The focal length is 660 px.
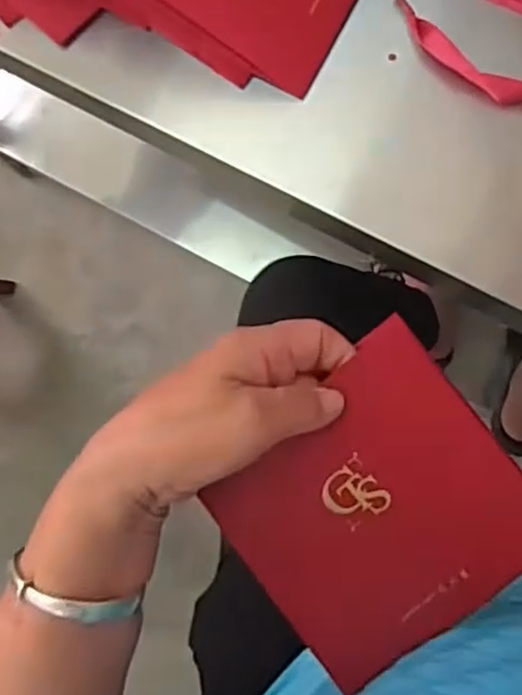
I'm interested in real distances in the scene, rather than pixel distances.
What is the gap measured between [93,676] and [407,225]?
20.92 inches

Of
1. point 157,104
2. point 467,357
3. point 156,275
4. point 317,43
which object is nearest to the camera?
point 317,43

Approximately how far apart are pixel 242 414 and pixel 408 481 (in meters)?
0.10

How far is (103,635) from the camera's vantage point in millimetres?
330

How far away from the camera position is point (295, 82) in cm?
37.3

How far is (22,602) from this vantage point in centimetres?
30.3

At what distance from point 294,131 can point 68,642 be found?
0.56 meters

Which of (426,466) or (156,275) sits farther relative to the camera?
(156,275)

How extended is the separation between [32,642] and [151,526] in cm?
6.0

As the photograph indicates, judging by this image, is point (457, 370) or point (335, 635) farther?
point (457, 370)

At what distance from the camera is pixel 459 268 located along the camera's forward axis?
0.69 m

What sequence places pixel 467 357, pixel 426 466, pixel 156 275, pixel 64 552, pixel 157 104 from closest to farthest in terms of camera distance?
pixel 64 552 → pixel 426 466 → pixel 157 104 → pixel 467 357 → pixel 156 275

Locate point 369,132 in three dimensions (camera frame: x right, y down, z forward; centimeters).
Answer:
(12.3, -24.4, 70.5)

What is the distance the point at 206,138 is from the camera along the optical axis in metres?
0.72

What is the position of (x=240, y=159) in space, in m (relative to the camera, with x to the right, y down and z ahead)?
(-0.023, -0.218, 0.734)

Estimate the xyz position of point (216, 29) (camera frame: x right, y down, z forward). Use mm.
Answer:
(-25, -179, 349)

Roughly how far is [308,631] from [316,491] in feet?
0.23

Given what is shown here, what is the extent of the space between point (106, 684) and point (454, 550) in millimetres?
171

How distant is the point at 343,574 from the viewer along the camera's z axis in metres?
0.34

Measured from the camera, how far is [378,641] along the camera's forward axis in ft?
1.14

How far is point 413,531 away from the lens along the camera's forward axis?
33.8 cm

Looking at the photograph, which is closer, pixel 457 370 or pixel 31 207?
pixel 457 370

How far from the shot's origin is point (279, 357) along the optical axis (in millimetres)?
309
